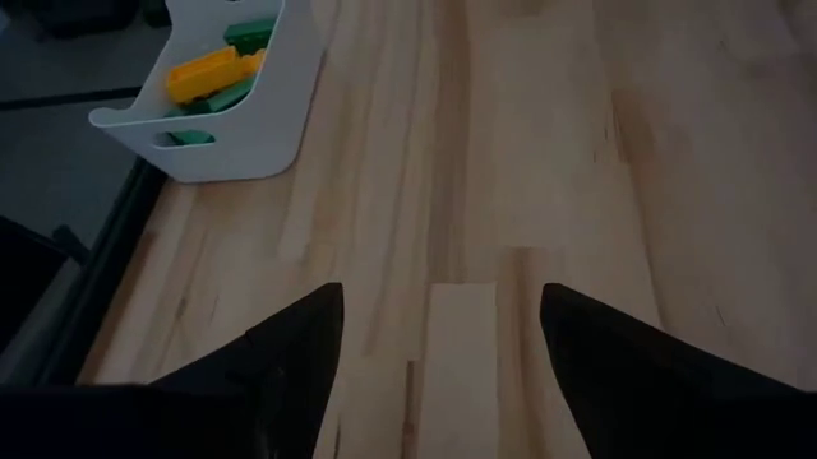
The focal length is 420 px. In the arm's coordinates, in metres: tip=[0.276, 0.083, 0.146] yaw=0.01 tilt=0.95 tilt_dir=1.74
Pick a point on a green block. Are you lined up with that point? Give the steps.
Green block: at (248, 36)
Spot straight below the gripper: (489, 410)
Offset right in the image ~ -0.196 m
Offset up in the image ~ 0.344 m
Image right, in the arm's axes = (cos(yaw), sin(yaw)) = (cos(0.01), sin(0.01)) = (1.000, 0.010)
Image up, in the arm's axes = (-sin(yaw), cos(yaw)) = (-0.010, 1.000)
Move = offset right * image right + offset up * image up = -0.196 * (1.000, 0.010) + 0.344 * (-0.010, 1.000) = (-0.199, 0.342) m
New position = tip + move = (0.276, 0.083) + (-0.199, 0.342) = (0.077, 0.425) m
Distance to move = sqrt((-0.199)**2 + 0.342**2) = 0.396 m
Lined up (within 0.02 m)? 0.396 >= 0.02, so no
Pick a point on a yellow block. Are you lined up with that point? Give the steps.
Yellow block: at (208, 74)
Spot straight below the gripper: (489, 410)
Offset right in the image ~ -0.211 m
Offset up in the image ~ 0.273 m
Image right, in the arm's axes = (cos(yaw), sin(yaw)) = (cos(0.01), sin(0.01)) = (1.000, 0.010)
Image up, in the arm's axes = (-sin(yaw), cos(yaw)) = (-0.010, 1.000)
Move = offset right * image right + offset up * image up = -0.211 * (1.000, 0.010) + 0.273 * (-0.010, 1.000) = (-0.214, 0.271) m
New position = tip + move = (0.276, 0.083) + (-0.214, 0.271) = (0.062, 0.354) m
Distance to move = sqrt((-0.214)**2 + 0.271**2) = 0.345 m
Lined up (within 0.02 m)? 0.345 >= 0.02, so no
